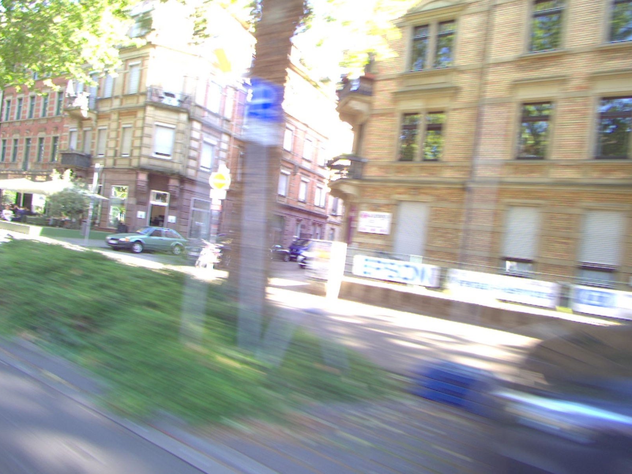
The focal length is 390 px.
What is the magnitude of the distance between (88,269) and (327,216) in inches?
1474

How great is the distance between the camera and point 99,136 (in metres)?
27.5

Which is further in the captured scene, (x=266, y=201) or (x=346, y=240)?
(x=346, y=240)

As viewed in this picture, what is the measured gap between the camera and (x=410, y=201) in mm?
16131

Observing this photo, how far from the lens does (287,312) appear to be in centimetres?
762

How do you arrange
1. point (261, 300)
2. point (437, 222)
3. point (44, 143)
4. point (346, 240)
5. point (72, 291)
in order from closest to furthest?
point (261, 300) → point (72, 291) → point (437, 222) → point (346, 240) → point (44, 143)

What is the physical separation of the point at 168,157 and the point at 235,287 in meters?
22.2

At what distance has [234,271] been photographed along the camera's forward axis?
4.51 meters

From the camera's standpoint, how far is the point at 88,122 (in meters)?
28.1

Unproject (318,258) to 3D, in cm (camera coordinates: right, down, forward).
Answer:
(6, 54, 1037)

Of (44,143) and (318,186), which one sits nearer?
(44,143)

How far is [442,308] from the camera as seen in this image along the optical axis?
8991 millimetres

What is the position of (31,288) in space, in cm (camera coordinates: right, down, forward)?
(-360, 63, 484)

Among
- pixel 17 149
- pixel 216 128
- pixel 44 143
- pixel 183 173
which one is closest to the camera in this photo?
pixel 216 128

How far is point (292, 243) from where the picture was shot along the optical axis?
37.4 meters

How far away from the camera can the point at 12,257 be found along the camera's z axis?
5.95 meters

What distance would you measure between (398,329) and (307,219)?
1267 inches

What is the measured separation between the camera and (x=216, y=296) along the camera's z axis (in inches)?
177

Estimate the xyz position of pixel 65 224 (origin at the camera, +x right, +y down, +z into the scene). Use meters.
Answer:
(-14.83, -0.71, 22.82)

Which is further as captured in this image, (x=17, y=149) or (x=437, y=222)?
(x=17, y=149)

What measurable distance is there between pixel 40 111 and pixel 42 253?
33.3 metres

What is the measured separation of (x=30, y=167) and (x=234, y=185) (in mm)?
36281

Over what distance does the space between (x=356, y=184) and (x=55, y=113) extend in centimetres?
2749
